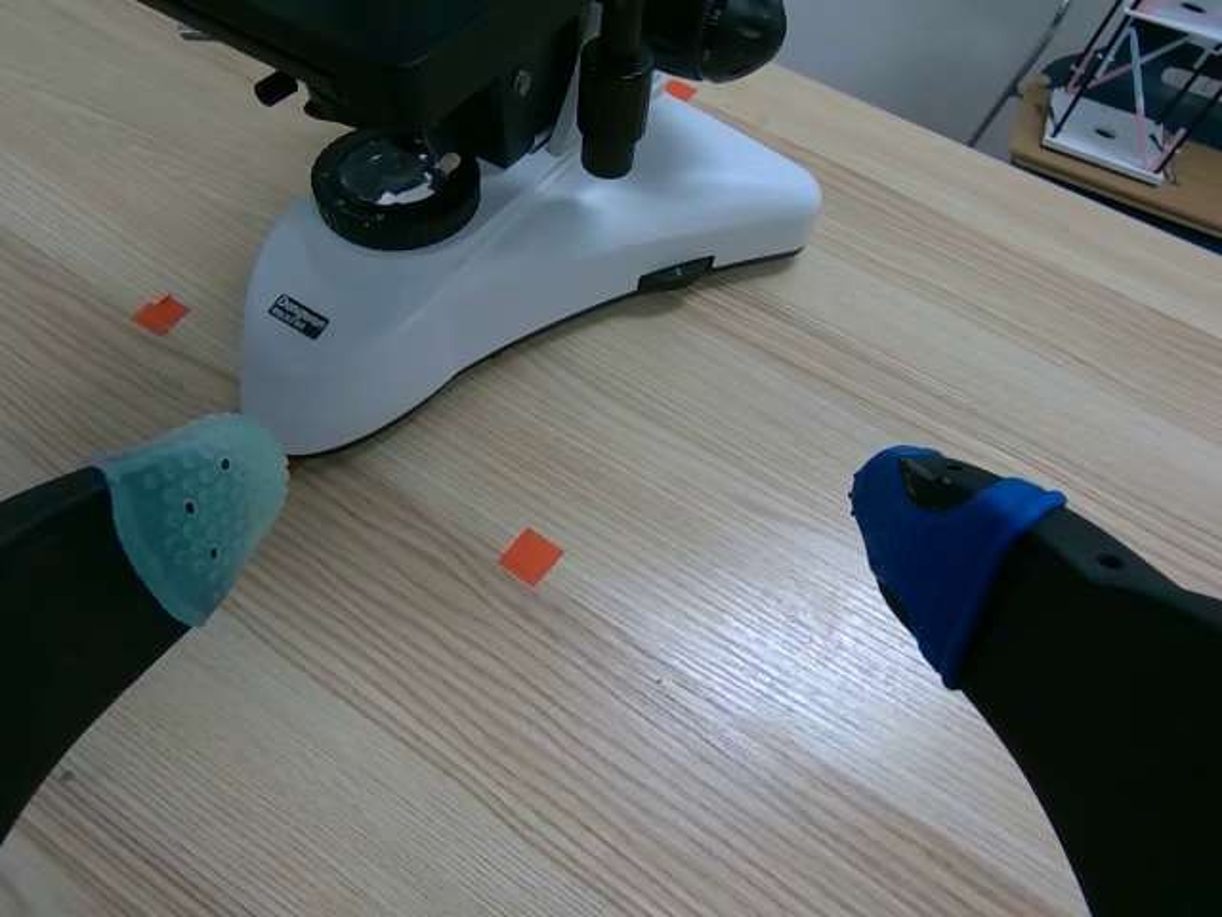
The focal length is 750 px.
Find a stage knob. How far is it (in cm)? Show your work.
Pixel: (608, 86)
Endpoints: (578, 86), (649, 91)
Span in the image = √((649 - 578)² + (91 - 86)²) = 71 px
True span ≈ 2.6 cm
Distance from the camera = focal length × true span / span in the image = 750 × 2.6 / 71 = 27.5 cm
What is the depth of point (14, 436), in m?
0.307
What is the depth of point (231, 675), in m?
0.268
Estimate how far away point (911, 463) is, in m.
0.103
